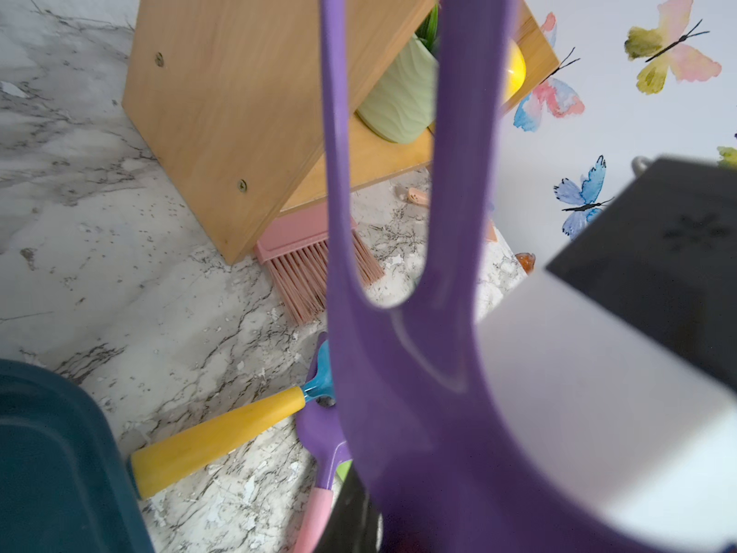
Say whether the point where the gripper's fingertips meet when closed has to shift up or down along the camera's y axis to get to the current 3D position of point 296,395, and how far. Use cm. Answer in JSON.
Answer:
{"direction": "down", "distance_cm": 3.2}

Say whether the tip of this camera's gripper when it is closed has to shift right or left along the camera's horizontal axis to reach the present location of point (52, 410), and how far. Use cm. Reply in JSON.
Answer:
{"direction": "left", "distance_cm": 15.5}

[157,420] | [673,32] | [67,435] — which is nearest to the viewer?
[67,435]

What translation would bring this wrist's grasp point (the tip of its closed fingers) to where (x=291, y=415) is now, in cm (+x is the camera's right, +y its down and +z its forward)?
(-7.2, 5.5, 16.7)

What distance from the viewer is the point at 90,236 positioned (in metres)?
0.23

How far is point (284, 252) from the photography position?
0.30 metres

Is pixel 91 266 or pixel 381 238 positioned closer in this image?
pixel 91 266

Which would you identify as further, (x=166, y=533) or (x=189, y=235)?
(x=189, y=235)

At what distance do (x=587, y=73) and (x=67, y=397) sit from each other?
662 mm

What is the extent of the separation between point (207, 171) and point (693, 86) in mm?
616

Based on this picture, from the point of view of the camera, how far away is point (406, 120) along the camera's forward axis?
1.033 feet

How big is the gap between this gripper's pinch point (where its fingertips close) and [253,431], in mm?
159

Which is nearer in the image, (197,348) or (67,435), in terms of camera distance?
(67,435)

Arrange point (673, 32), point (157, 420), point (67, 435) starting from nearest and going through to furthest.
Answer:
point (67, 435) → point (157, 420) → point (673, 32)

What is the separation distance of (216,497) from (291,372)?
0.296 feet

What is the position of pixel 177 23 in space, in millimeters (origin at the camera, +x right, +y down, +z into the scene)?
(-117, -148, 210)

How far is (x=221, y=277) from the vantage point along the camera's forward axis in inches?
10.64

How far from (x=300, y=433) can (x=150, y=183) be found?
221 millimetres

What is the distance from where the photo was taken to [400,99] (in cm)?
29.5

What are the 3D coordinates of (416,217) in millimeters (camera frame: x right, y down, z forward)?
(72, -80, 451)

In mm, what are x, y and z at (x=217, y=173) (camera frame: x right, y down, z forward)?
(-108, -70, 241)

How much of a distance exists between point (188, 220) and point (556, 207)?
0.58 meters

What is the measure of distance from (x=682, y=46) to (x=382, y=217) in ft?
1.52

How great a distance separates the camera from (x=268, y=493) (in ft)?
0.76

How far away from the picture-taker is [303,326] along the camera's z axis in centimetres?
29.4

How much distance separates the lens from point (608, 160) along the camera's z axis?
0.48 m

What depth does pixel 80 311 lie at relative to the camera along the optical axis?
215 mm
